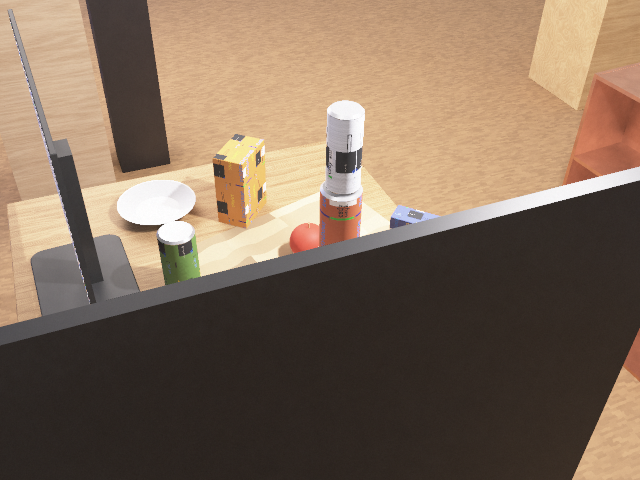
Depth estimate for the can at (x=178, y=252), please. That's 3.8ft.
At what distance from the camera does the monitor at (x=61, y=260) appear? Around 4.2ft.
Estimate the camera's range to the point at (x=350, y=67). 11.9ft.
